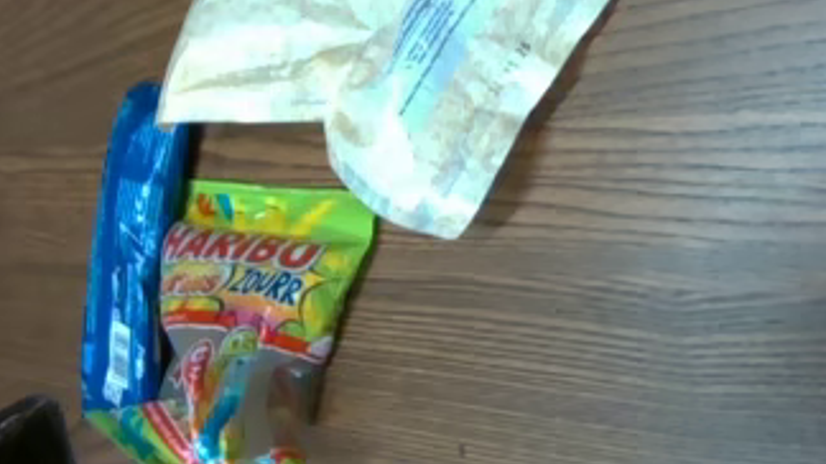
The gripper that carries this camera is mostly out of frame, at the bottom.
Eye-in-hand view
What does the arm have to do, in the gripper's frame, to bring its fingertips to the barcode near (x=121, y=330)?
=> Left: 0.195 m, down: 0.217 m and forward: 0.301 m
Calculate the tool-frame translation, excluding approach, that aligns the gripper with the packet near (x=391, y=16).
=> Left: 0.035 m and down: 0.031 m
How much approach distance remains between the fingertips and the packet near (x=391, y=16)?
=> About 0.281 m
